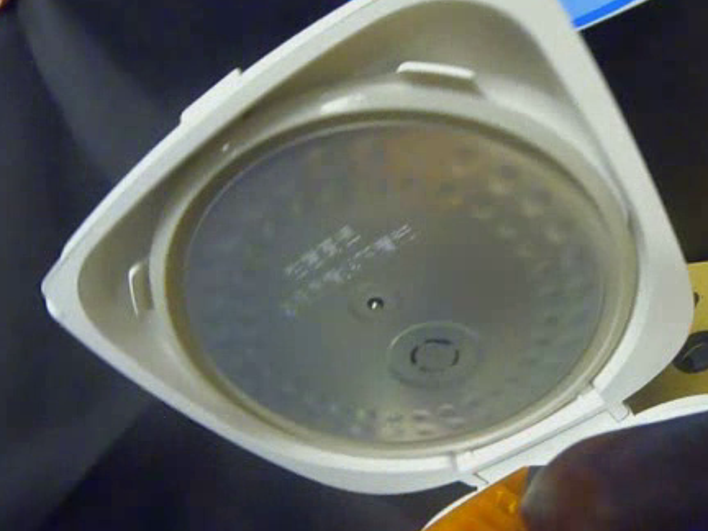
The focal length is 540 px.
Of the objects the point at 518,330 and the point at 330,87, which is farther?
the point at 518,330

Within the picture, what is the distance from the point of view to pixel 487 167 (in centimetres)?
16.3

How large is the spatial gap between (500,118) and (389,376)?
0.125m

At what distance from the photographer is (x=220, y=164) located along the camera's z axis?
0.165 m

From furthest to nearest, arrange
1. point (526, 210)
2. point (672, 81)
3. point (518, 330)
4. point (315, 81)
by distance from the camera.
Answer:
point (672, 81) > point (518, 330) > point (526, 210) > point (315, 81)

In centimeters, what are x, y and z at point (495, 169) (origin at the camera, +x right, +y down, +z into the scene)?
(4.5, -3.5, 16.3)

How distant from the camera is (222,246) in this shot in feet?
0.609

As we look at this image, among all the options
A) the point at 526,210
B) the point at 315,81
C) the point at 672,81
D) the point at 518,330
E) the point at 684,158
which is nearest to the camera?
the point at 315,81

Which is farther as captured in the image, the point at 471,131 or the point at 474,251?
the point at 474,251

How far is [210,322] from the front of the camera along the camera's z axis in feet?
0.673

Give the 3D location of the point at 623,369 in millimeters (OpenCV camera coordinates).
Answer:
(118, 56, 212)

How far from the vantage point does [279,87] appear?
0.481ft

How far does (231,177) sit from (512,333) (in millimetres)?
125

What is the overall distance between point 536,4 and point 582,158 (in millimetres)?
60

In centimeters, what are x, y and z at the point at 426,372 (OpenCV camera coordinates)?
(2.9, 5.0, 21.6)

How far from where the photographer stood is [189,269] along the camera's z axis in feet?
0.630

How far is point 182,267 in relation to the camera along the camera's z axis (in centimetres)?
19.2

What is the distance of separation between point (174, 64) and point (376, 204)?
310 millimetres

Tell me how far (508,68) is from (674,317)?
138mm

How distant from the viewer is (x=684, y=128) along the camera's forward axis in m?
0.296

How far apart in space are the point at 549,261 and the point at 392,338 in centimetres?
7.0

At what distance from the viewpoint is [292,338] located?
207 millimetres
